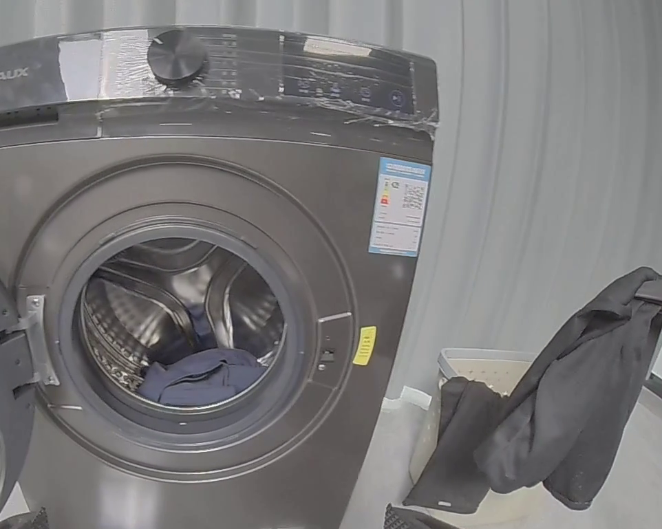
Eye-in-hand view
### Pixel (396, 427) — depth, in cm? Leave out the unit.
110

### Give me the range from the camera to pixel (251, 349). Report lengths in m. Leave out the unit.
0.74

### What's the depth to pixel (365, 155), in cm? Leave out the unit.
42

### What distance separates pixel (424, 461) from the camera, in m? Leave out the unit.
0.79

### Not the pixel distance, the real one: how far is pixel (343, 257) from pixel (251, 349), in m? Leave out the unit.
0.40

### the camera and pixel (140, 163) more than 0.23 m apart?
Yep

